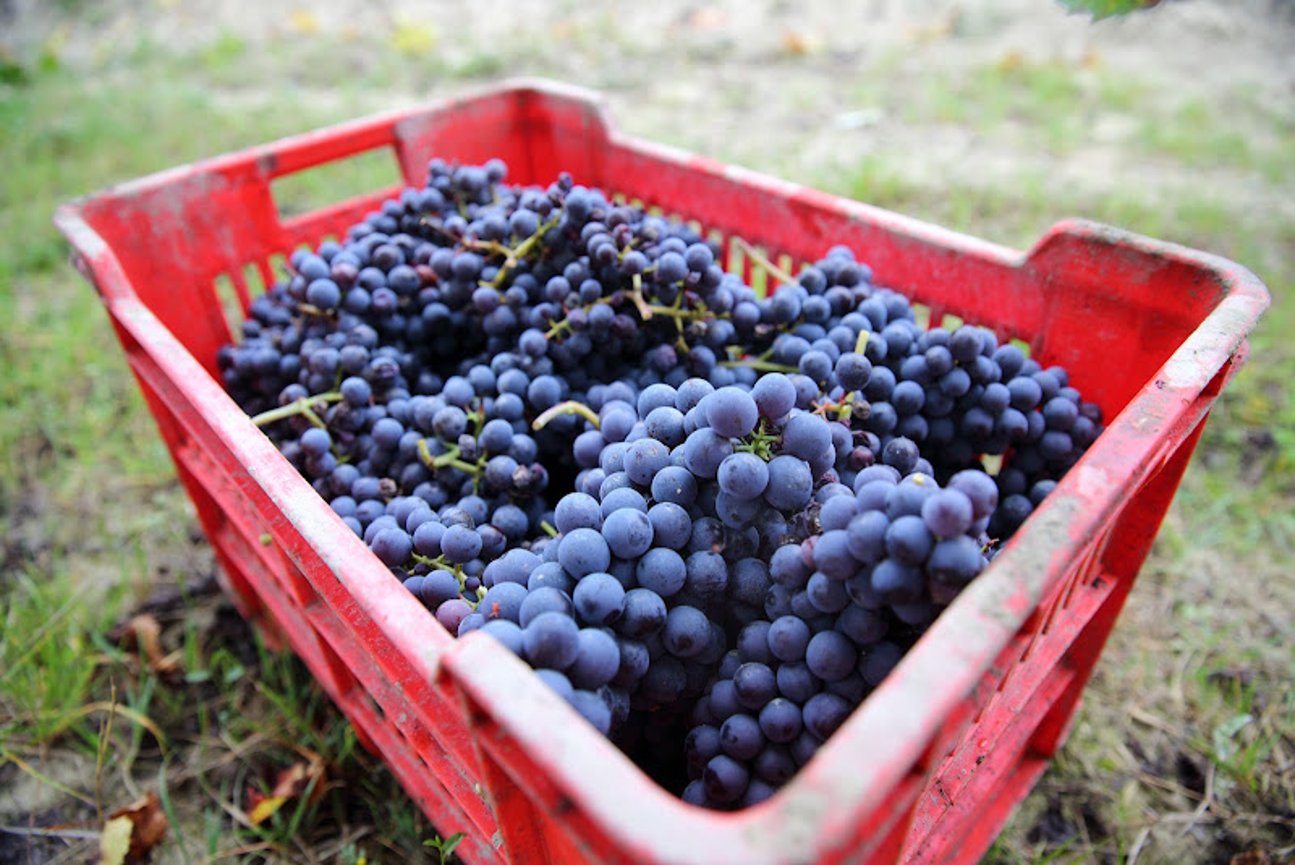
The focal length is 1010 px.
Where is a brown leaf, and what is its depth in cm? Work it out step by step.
Position in the image: (288, 789)
Edges: (248, 815), (324, 768)
Apparent span = √((324 − 248)² + (815 − 768)²) = 89 px
True span ≈ 4.9 cm
Distance from the camera = focal length × true span ÷ apparent span = 1010 × 4.9 ÷ 89 = 55.6 cm
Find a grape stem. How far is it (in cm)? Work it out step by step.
Position in the image: (298, 410)
Edges: (253, 421), (340, 397)
Apparent span = √((340 − 253)² + (421 − 397)²) = 90 px
True span ≈ 4.6 cm
Distance from the camera = focal length × true span ÷ apparent span = 1010 × 4.6 ÷ 90 = 51.6 cm
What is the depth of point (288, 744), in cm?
58.7
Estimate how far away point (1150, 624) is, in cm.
65.7
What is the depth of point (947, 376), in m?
0.477
